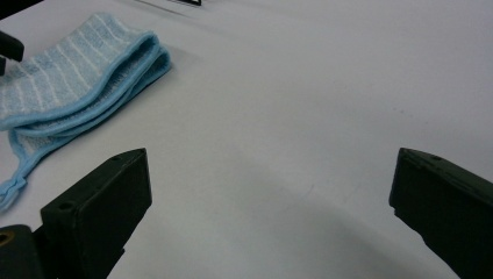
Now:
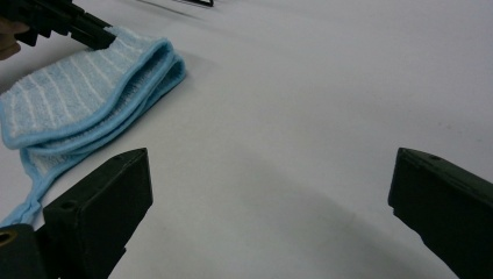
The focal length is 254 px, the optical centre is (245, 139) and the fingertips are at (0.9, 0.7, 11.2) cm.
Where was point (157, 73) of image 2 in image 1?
[142, 64]
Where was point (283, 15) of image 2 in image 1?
[267, 14]
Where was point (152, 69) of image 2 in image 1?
[139, 60]
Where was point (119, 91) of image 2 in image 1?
[105, 79]
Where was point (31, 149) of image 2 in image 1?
[19, 130]
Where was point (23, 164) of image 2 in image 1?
[11, 144]
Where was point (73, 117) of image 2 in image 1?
[61, 102]
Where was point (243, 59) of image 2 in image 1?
[226, 53]
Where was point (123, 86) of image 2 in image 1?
[110, 75]
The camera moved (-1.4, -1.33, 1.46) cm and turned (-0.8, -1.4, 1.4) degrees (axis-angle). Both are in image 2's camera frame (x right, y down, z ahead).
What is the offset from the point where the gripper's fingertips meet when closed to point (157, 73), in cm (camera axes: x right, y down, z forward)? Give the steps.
Match in image 1: (142, 64)
Lens distortion: small
Corrected for the turn = (142, 64) rotated by (0.8, 1.4, -1.4) degrees = (147, 63)
Parallax in x = 147 − 157 = -10 px
Pixels from centre = 147 − 245 = -98 px
Depth = (focal length × move right − pixels from centre × move ahead) ÷ parallax = (254 × (-1.4) − (-98) × 1.46) ÷ (-10) = (-355.6 − (-143.08)) ÷ (-10) = -212.52 ÷ (-10) = 21.3 cm
Right of the camera = (x − centre x) × depth ÷ focal length = (157 − 245) × 21.3 ÷ 254 = -7.4 cm
Down from the camera = (y − centre y) × depth ÷ focal length = (73 − 139) × 21.3 ÷ 254 = -5.5 cm
Offset = (right, down, depth) − fingertips = (-7.4, -5.5, 21.3) − (0.9, 0.7, 11.2) = (-8.3, -6.2, 10.1) cm
Would closing now pinch that exact spot? no
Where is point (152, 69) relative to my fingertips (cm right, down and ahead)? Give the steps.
Match in image 1: (139, 60)
Lens distortion: small
Corrected for the turn = (139, 60) rotated by (0.8, 1.4, -1.4) degrees = (144, 59)
Parallax in y = 59 − 69 = -10 px
Pixels from centre = 59 − 139 = -80 px
Depth = (focal length × move down − pixels from centre × move ahead) ÷ parallax = (254 × (-1.33) − (-80) × 1.46) ÷ (-10) = (-337.82 − (-116.8)) ÷ (-10) = -221.02 ÷ (-10) = 22.1 cm
Right of the camera ≈ -8.2 cm
Down from the camera ≈ -6.2 cm
Offset = (right, down, depth) − fingertips = (-8.2, -6.2, 22.1) − (0.9, 0.7, 11.2) = (-9.1, -6.9, 10.9) cm
Would closing now pinch that exact spot? no
